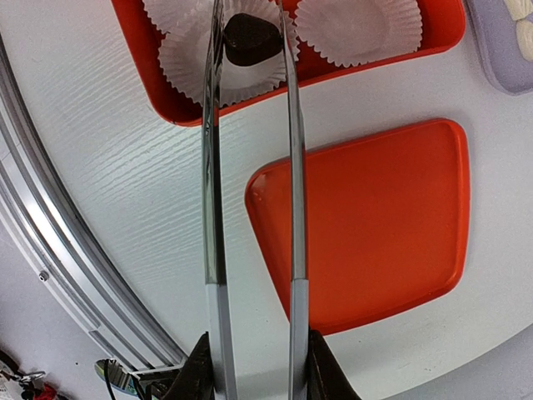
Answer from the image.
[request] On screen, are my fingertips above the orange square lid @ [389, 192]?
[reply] No.
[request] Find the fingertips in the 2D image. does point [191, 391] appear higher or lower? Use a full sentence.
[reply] Point [191, 391] is lower in the 2D image.
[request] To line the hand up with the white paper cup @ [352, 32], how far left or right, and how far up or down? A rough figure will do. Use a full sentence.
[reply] The offset is 3 inches to the right and 5 inches up.
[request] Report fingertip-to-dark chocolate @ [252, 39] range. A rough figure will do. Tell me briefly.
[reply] 6 inches from the fingertips.
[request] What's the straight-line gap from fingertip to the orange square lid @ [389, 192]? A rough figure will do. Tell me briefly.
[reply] Distance is 7 inches.
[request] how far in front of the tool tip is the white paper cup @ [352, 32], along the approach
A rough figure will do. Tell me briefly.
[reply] The white paper cup @ [352, 32] is 5 inches ahead.
